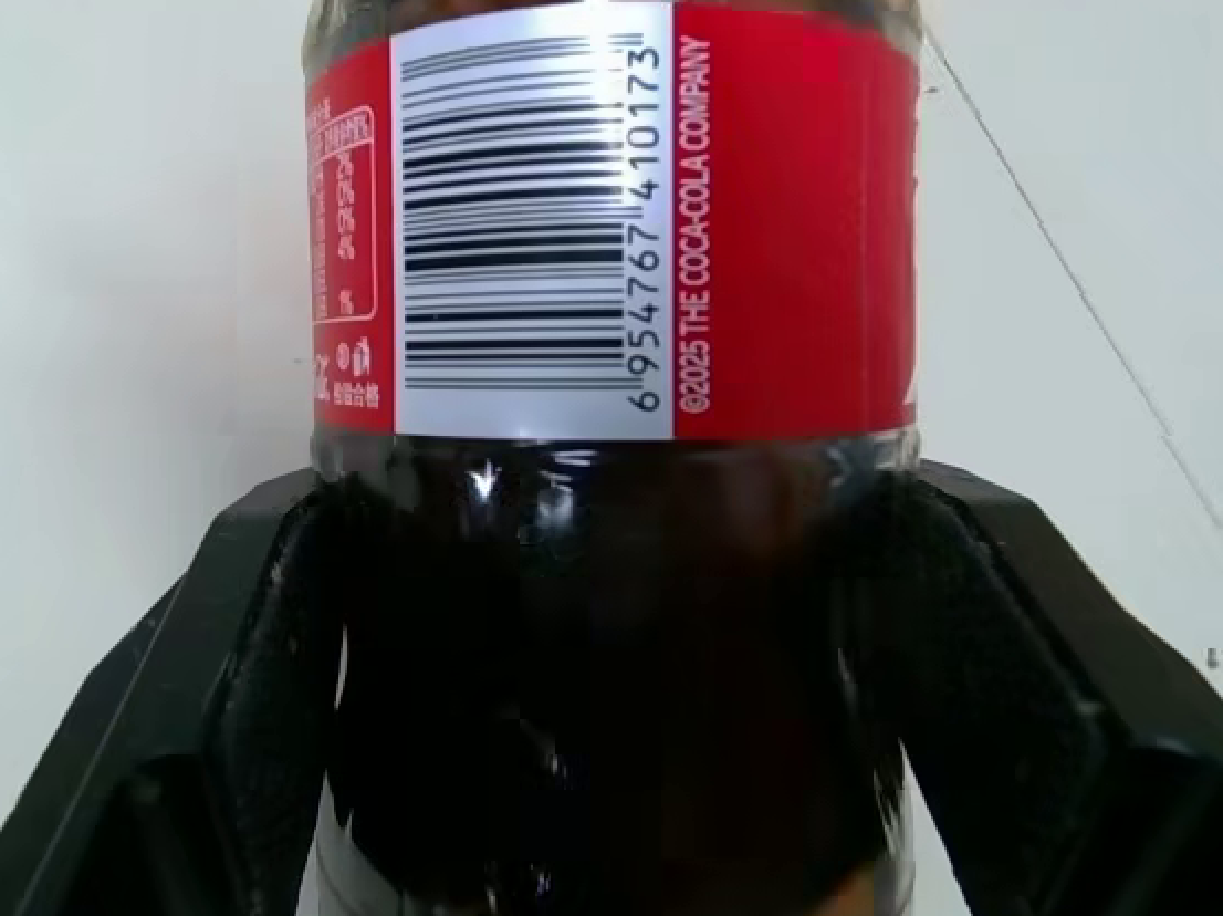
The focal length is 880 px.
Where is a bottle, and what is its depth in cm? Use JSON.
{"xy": [615, 96], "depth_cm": 6.6}
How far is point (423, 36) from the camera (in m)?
0.069
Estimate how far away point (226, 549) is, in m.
0.070
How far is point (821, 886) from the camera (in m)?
0.073
